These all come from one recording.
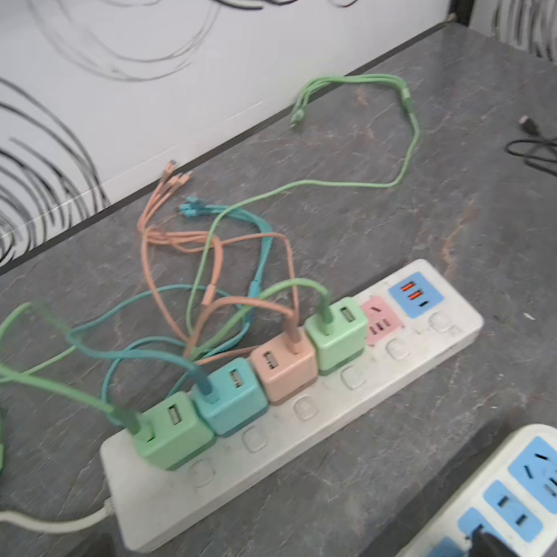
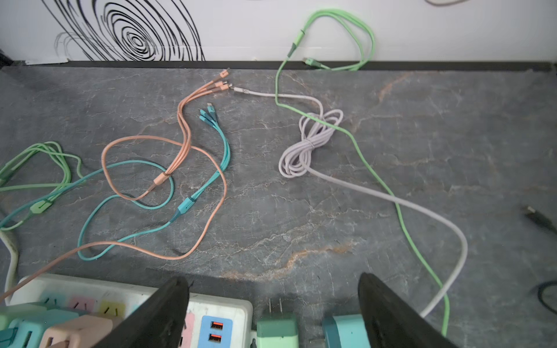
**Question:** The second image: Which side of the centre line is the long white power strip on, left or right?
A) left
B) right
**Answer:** A

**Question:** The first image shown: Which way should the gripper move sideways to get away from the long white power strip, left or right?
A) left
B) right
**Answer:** A

